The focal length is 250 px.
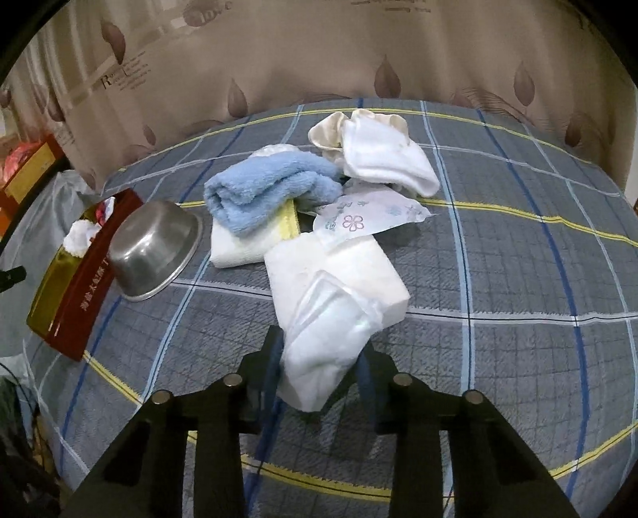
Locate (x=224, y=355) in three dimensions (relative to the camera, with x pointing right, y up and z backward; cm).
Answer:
(-6.0, -5.5, -14.4)

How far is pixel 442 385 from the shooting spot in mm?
112

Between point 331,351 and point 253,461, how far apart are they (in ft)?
0.274

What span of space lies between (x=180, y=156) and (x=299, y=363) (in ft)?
1.513

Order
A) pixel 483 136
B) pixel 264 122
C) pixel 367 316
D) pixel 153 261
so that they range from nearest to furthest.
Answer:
pixel 367 316 → pixel 153 261 → pixel 483 136 → pixel 264 122

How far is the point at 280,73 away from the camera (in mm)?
320

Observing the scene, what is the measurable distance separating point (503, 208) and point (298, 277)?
197mm

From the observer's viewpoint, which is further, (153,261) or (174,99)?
(174,99)

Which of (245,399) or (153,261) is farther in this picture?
(153,261)

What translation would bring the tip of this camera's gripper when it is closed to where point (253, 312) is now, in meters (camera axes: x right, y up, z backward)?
(-0.044, 0.008, -0.030)

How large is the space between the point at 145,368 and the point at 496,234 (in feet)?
0.984

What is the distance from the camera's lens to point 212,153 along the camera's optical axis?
13.53 inches

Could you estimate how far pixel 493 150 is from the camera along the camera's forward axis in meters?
0.233

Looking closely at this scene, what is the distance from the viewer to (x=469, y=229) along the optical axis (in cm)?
17.0

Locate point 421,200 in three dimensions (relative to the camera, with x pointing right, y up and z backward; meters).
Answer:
(0.091, 0.062, -0.198)

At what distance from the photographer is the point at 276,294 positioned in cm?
13.5

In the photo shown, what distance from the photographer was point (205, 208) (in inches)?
9.94

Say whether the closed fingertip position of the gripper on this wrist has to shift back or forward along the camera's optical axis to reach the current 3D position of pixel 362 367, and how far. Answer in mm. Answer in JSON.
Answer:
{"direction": "back", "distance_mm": 38}

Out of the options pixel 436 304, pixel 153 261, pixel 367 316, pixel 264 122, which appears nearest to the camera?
pixel 367 316

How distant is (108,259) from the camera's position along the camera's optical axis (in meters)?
0.183

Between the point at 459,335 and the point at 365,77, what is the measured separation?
405 mm

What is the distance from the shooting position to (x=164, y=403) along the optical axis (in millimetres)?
59

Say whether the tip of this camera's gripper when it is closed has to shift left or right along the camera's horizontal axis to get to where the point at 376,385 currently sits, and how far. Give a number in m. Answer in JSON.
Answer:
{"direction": "right", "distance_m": 0.018}

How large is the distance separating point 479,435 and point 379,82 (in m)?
0.451

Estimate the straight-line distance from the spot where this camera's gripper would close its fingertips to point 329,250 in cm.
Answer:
5.1

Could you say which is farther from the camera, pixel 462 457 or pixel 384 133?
pixel 384 133

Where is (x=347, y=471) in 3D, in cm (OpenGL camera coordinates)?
(1.5, -10.2, -9.3)
